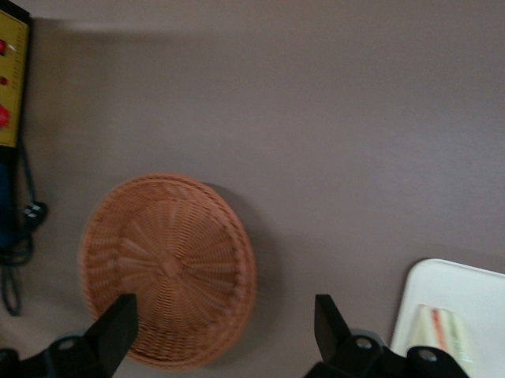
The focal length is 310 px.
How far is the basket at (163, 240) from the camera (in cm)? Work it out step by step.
Actual size: about 29.0 cm
Opposite edges: (104, 198), (233, 342)
Size in pixels = sqrt((233 - 104)^2 + (342 - 198)^2) = 193 px
Depth = focal length * actual size / size in pixels = 310 * 29.0 / 193 = 46.6 cm
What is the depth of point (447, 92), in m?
0.399
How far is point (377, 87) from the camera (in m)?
0.422
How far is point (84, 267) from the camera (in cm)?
48.8
